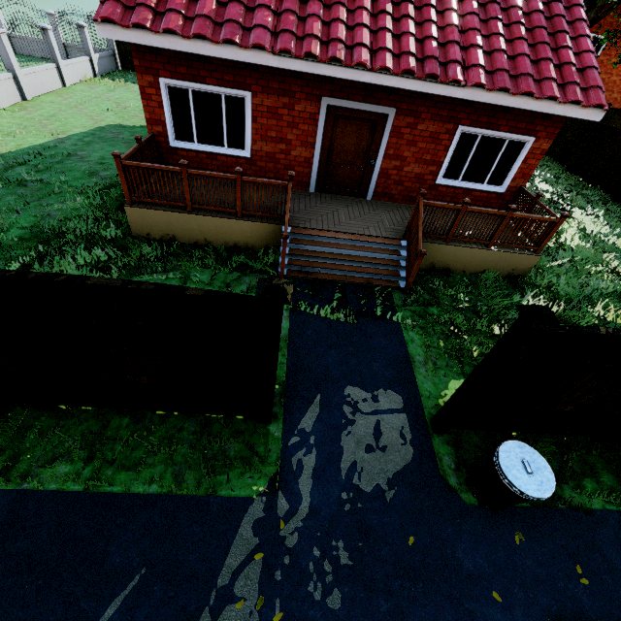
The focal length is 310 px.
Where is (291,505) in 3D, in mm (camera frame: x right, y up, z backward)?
(-240, -2468, -3939)

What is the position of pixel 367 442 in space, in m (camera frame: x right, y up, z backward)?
(0.84, -1.97, -4.61)

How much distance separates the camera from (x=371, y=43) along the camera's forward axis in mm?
6422

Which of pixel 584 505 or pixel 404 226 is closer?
pixel 584 505

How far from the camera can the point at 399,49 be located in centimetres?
646

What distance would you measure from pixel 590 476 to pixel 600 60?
111 ft

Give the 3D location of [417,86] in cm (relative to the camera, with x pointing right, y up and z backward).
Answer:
(224, 468, -649)

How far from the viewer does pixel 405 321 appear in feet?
21.4

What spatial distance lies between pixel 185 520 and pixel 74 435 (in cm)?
193

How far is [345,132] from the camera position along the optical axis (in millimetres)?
7699

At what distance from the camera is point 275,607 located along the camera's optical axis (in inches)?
128

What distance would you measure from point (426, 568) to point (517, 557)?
48.3 inches

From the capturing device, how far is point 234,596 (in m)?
3.27

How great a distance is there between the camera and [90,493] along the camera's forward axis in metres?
3.74

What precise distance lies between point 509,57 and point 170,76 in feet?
24.6

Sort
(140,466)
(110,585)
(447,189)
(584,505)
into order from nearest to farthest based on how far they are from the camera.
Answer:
(110,585) < (140,466) < (584,505) < (447,189)

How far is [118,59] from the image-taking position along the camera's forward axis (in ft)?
64.8

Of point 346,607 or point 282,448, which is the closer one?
point 346,607

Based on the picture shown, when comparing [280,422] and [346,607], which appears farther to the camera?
[280,422]

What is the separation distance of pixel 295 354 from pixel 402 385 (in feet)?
6.32

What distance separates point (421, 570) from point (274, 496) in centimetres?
192

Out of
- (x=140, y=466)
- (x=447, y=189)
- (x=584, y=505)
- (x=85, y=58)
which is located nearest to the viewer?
(x=140, y=466)

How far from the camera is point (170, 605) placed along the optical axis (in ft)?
10.4
